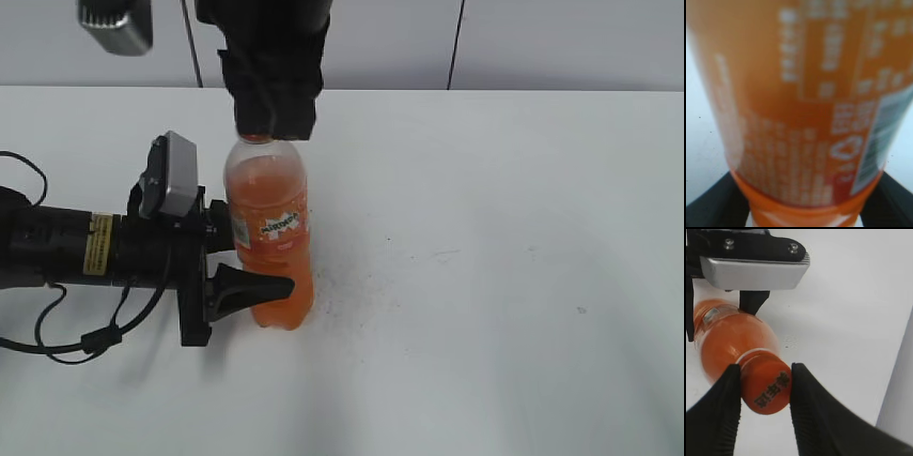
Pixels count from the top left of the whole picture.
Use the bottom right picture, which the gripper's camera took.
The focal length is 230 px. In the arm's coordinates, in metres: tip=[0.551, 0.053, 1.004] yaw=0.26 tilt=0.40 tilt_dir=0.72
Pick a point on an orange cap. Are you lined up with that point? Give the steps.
Orange cap: at (768, 387)
Where the gripper would land: (766, 382)
Gap right in the picture ~ -0.001 m
Gap up in the picture ~ 0.000 m
Picture right, in the arm's axes = (cos(yaw), sin(yaw)) = (cos(0.26), sin(0.26)) = (0.966, 0.257)
Picture up, in the arm's axes = (-sin(yaw), cos(yaw)) = (-0.257, 0.966)
Move = gap right * picture right + gap up * picture up = -0.001 * (0.966, 0.257) + 0.000 * (-0.257, 0.966) = (-0.001, 0.000) m
New position = tip + move = (0.551, 0.053) + (-0.001, 0.000) = (0.550, 0.053) m
Length of the move = sqrt((-0.001)**2 + 0.000**2) = 0.001 m
Lined up (within 0.02 m)? 0.001 < 0.02, so yes
